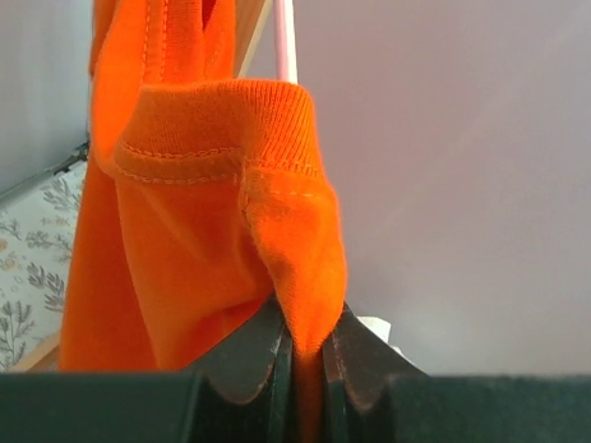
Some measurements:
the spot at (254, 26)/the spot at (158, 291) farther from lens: the spot at (254, 26)
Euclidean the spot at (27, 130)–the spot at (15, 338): 241 mm
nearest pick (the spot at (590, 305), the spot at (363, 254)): the spot at (590, 305)
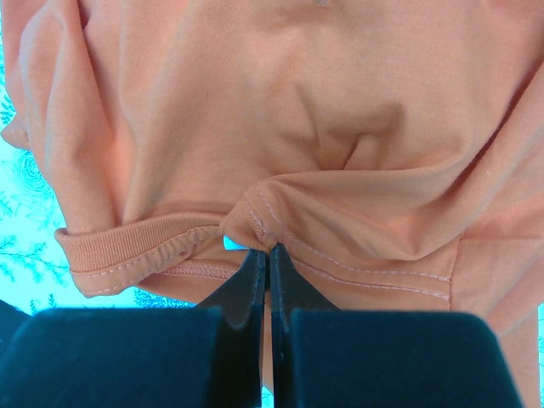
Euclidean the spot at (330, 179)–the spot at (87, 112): 115 mm
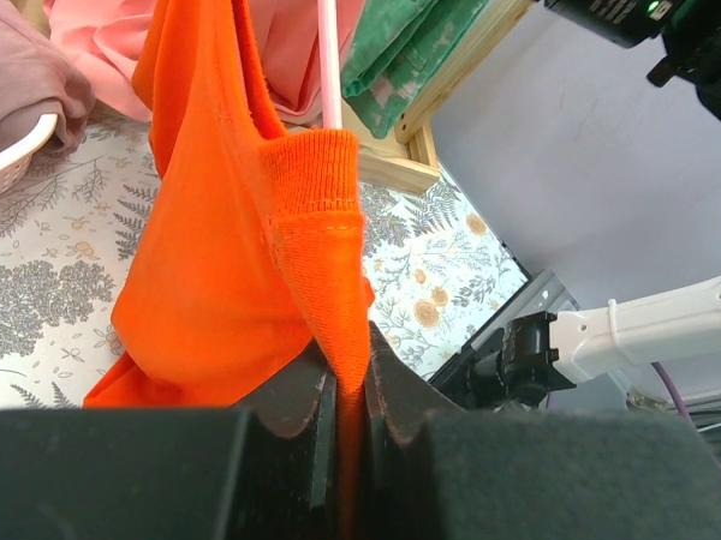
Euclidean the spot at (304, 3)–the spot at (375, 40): 82 mm
